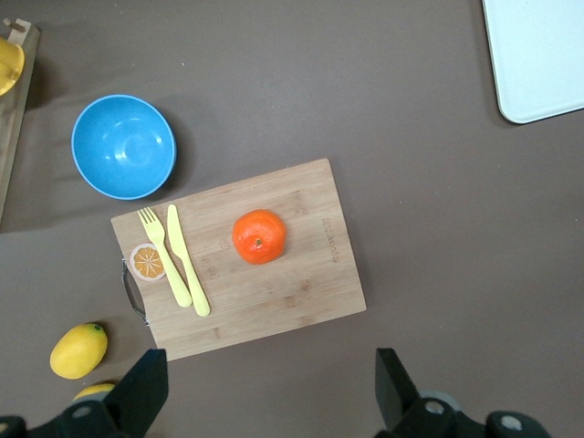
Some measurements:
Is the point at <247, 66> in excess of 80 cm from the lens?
no

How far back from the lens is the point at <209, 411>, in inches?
22.9 in

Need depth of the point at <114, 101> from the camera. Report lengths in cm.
45.6 cm

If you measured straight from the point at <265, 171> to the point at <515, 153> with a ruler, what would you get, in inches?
14.5 in

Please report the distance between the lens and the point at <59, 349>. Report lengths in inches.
20.1 in

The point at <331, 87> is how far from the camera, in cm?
50.2 cm

